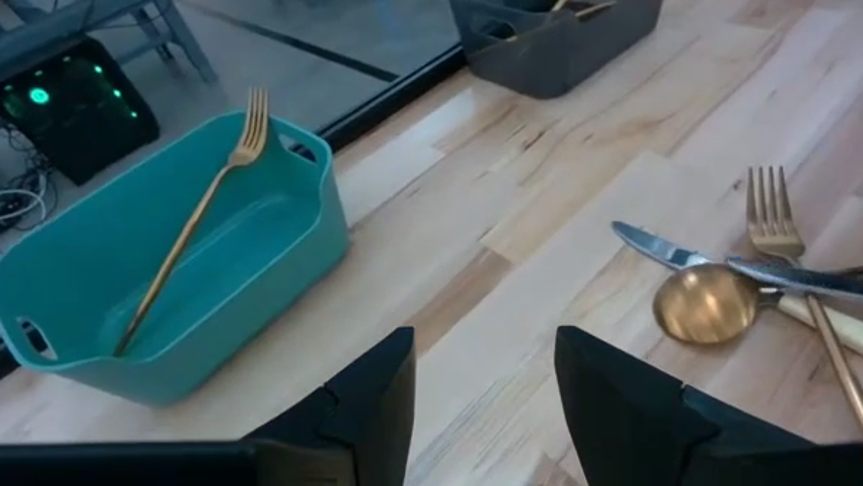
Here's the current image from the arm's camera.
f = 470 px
The TCP must translate sideways to align with the silver knife blade at [676, 256], by five inches to the right.
To aim the arm at the gold fork at [253, 138], jog it six inches to the left and one inch up.
To grasp the teal bin at [71, 277], the jaws have to slide left.
The estimated depth of the teal bin at [71, 277] from the camera is thirteen inches.
Counting only the direction the gripper points, the gold fork at [253, 138] is ahead of the jaw tips by eleven inches.
